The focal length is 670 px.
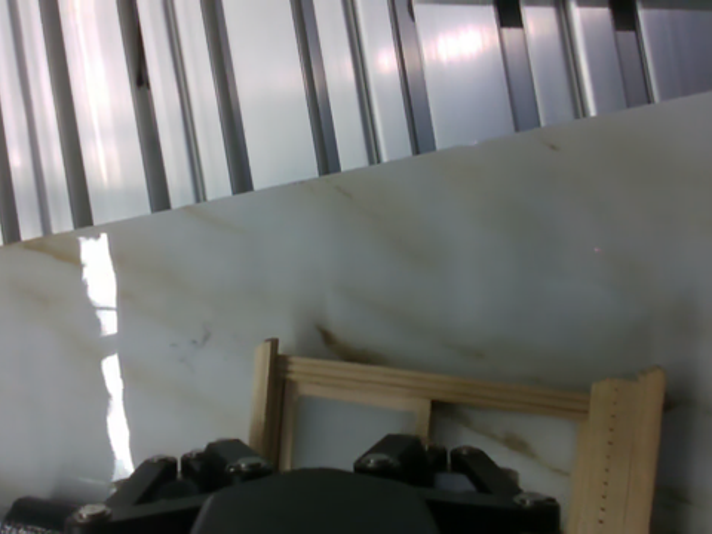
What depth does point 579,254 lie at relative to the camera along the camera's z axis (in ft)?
0.84

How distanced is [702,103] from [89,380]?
0.28 meters

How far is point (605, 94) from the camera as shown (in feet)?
0.83

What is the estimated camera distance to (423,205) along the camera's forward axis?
10.57 inches

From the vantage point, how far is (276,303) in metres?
0.28

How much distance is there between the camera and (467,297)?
265mm

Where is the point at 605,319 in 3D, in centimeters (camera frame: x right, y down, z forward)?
(9.3, 2.0, 25.4)

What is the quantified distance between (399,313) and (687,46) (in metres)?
0.14

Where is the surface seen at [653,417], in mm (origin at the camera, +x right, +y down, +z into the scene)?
(98, 50, 229)

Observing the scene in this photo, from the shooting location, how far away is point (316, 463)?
0.28 metres

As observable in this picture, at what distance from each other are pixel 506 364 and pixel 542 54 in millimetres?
119

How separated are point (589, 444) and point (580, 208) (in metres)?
0.09

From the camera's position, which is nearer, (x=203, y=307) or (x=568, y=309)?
(x=568, y=309)

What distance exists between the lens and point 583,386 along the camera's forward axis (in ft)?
0.84

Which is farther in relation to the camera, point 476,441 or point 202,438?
point 202,438

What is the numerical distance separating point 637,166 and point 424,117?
8.1 cm

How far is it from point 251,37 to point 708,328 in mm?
212

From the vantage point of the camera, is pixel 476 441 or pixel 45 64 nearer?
pixel 476 441

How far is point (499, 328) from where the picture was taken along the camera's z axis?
263mm

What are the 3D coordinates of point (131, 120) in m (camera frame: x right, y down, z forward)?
(-0.101, -0.066, 0.298)

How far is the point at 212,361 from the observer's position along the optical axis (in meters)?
0.29
